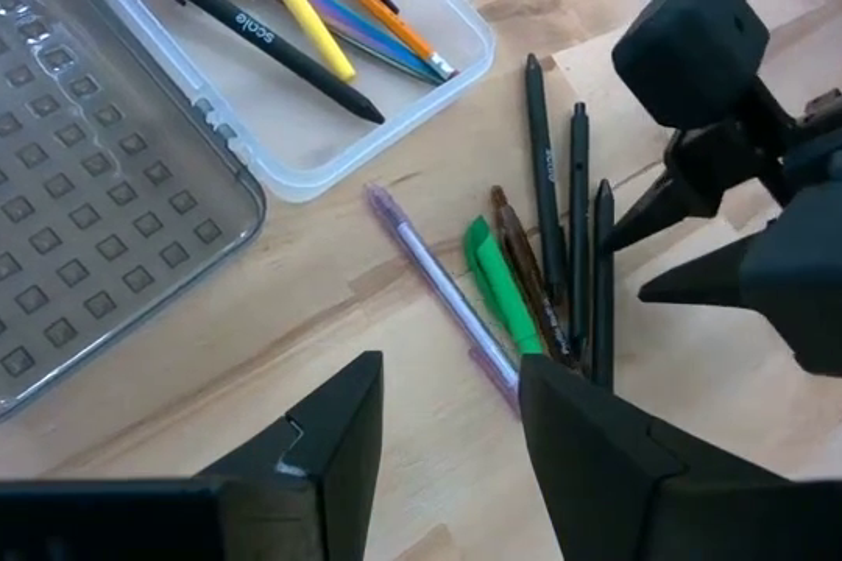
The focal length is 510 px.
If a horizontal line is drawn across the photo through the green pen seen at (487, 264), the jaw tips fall below it.
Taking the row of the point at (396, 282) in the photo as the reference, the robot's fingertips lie below it.
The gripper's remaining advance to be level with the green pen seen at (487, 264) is 134 millimeters.
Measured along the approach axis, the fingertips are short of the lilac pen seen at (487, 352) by 115 millimeters.
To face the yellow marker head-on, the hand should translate 41 millimeters to the left and 68 millimeters up.
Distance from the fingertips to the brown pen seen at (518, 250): 152 millimeters.
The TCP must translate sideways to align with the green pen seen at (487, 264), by 28 millimeters to the right.
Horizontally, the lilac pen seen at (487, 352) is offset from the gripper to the right.
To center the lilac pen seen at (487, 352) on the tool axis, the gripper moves 27 millimeters to the right and 55 millimeters down.
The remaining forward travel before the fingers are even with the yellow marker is 170 millimeters.
